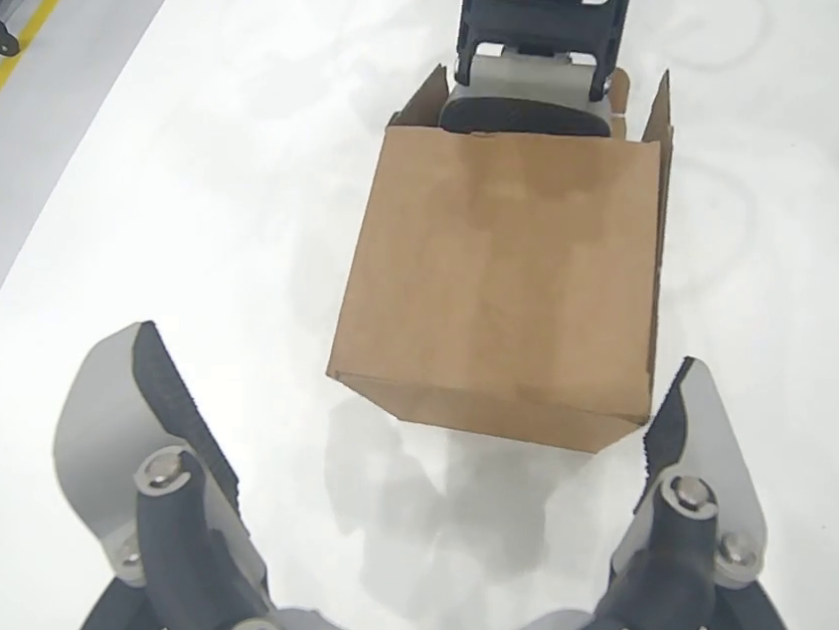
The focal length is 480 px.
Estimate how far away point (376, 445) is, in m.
0.196
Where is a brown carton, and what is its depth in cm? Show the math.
Position in the image: (502, 289)
Opposite edges: (358, 241), (659, 265)
Span in the image = √((659 - 358)² + (265 - 241)²) = 302 px
Real span ≈ 8.2 cm
Distance from the camera = focal length · real span / span in the image = 480 · 8.2 / 302 = 13.0 cm
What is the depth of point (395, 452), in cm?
19.4
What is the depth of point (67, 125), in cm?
125.3
